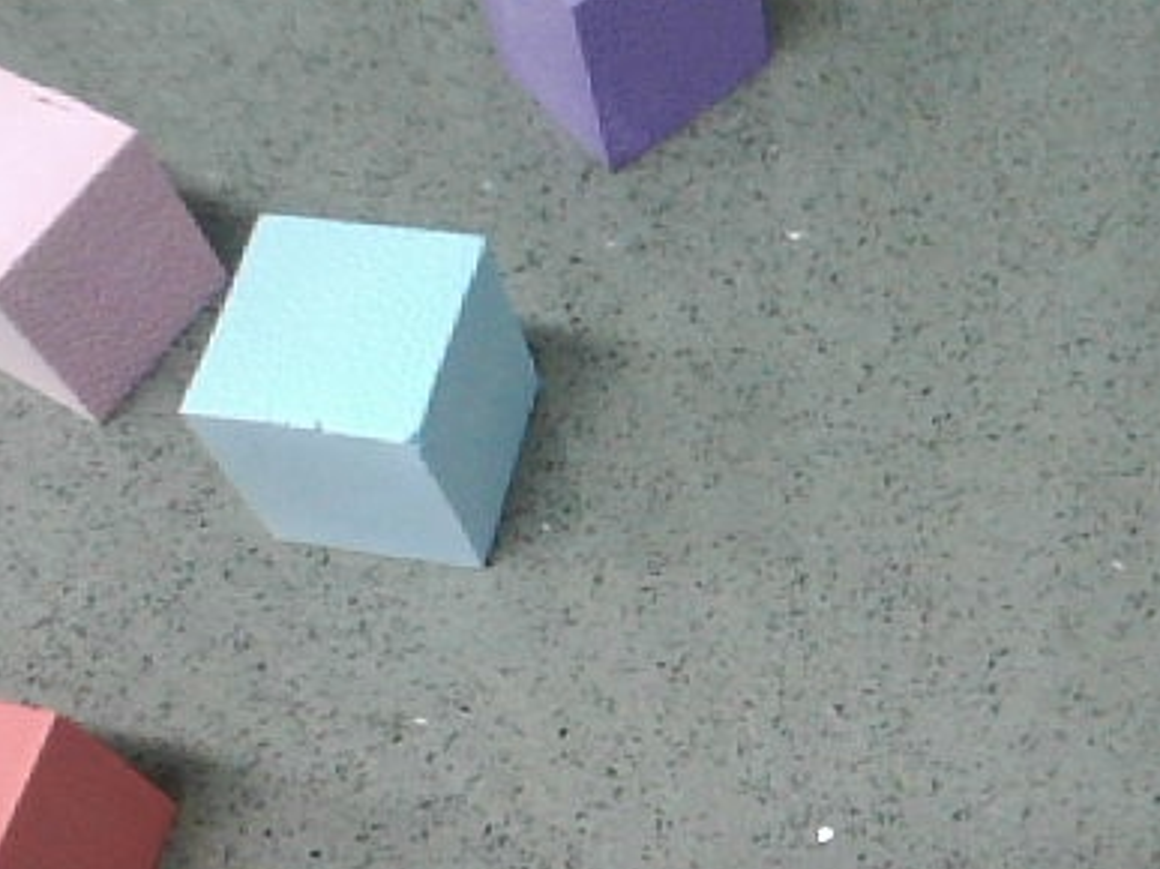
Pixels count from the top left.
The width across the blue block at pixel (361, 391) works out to 3.4 inches.
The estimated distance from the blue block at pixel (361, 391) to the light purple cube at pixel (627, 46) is 5.4 inches.
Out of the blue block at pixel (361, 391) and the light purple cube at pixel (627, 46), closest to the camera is the blue block.
